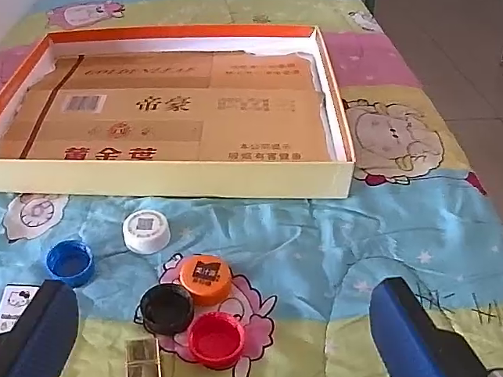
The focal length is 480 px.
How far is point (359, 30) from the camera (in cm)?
56.8
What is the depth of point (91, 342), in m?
0.25
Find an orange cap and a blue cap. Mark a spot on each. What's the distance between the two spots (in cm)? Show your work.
Orange cap: pixel (203, 273), depth ≈ 27.4 cm
Blue cap: pixel (69, 262), depth ≈ 29.3 cm
Gap in the image plane ≈ 8.8 cm
Depth gap = 29.3 - 27.4 = 1.9 cm
Distance = √(gap in the image plane² + depth gap²) = √(8.8² + 1.9²) = 9.0 cm
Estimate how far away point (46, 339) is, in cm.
9.5
